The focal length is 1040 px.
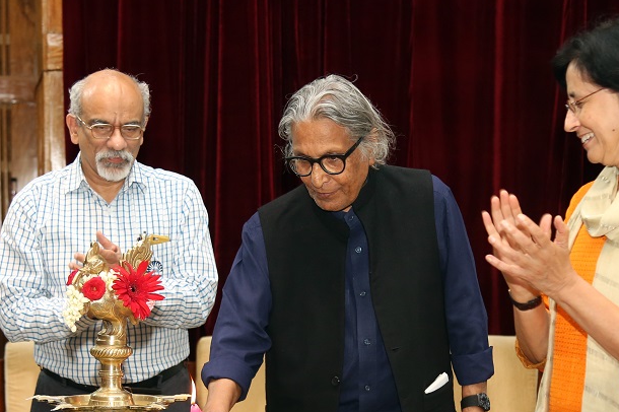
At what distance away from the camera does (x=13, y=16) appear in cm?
506

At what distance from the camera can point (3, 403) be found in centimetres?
409

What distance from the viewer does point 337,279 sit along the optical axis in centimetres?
223

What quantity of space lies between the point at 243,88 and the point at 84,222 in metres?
2.04

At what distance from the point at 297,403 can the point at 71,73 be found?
2683mm

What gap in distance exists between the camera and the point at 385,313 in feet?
7.22

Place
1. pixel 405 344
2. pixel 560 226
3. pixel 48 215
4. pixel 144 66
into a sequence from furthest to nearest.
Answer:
pixel 144 66 → pixel 48 215 → pixel 405 344 → pixel 560 226

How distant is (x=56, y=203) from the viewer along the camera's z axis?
8.58 ft

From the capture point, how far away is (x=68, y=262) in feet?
8.45

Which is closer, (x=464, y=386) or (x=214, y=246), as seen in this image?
(x=464, y=386)

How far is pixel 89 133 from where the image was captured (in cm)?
259

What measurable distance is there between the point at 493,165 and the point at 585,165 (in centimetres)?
44

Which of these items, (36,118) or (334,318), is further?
(36,118)

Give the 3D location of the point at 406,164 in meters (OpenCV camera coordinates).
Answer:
(0.44, -0.19, 4.72)

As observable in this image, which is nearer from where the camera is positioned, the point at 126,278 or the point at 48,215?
the point at 126,278

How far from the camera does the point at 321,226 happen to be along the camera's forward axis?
2.28 m

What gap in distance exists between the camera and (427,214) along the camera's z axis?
2303 millimetres

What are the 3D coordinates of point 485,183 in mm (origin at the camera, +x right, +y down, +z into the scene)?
(801, -104, 4776)

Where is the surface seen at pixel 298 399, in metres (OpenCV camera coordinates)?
(-0.02, 0.41, 2.20)

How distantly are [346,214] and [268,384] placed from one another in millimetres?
414

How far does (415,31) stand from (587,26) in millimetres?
745

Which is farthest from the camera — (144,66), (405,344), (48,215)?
(144,66)

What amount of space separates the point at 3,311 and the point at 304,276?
77cm
